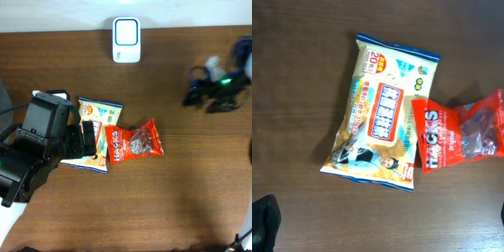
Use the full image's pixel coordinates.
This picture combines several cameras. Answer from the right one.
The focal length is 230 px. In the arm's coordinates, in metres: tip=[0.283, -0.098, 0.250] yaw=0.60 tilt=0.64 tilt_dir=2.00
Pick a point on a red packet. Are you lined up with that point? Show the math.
Red packet: at (465, 133)
Spot straight below the gripper: (370, 178)
Gap right in the image ≈ 0.141 m
Gap up in the image ≈ 0.067 m
Image right, in the arm's axes = (cos(yaw), sin(yaw)) = (cos(0.60), sin(0.60)) = (0.825, 0.565)
Image up, in the arm's axes = (-sin(yaw), cos(yaw)) = (-0.565, 0.825)
Move = gap right · image right + gap up · image up = 0.141 · (0.825, 0.565) + 0.067 · (-0.565, 0.825) = (0.078, 0.135) m
Goal = tip + move = (0.283, -0.098) + (0.078, 0.135) = (0.361, 0.037) m
Length of the move = √(0.078² + 0.135²) = 0.156 m
Lined up (within 0.02 m)? 0.156 ≥ 0.02, so no
